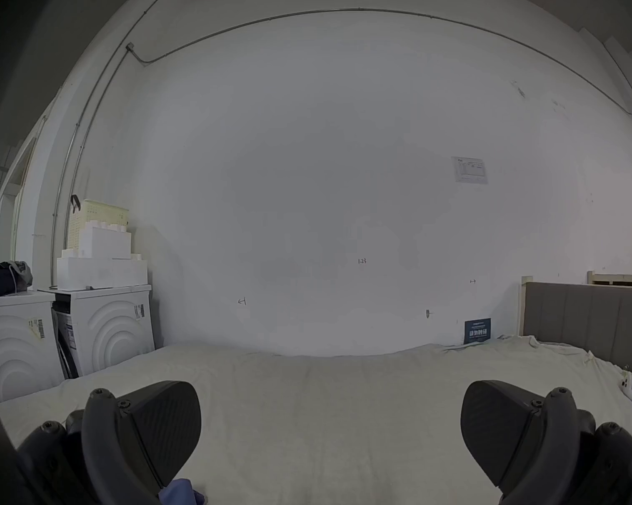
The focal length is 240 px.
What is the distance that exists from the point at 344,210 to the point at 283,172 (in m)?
0.398

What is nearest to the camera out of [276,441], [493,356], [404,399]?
[276,441]

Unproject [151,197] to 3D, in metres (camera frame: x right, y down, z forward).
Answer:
(-1.142, -0.392, 1.366)

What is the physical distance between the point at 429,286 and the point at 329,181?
755mm

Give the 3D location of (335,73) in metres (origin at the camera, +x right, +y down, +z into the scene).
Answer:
(0.107, -1.178, 1.261)

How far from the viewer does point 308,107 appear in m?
1.257

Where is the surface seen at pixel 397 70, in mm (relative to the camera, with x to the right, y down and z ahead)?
(516, -1240, 1219)

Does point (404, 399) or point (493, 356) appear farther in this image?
point (493, 356)

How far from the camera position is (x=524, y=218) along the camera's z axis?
3.450ft

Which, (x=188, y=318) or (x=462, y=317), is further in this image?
(x=188, y=318)

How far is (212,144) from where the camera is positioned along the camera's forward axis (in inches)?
51.94

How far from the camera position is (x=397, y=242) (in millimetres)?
1144

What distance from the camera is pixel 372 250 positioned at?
115.6cm

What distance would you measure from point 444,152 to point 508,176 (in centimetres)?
45.8

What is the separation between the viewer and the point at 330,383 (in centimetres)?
75.4

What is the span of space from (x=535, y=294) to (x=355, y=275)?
3.206 feet

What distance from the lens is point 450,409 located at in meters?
0.482

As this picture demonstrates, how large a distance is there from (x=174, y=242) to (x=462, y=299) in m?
1.705

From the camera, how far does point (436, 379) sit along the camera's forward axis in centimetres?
67.9

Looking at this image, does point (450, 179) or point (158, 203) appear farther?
point (158, 203)

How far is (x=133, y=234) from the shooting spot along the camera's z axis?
137.2cm

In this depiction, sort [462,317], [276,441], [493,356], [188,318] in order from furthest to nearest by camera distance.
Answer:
[188,318] > [462,317] > [493,356] > [276,441]

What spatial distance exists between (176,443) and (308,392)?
2.423 ft
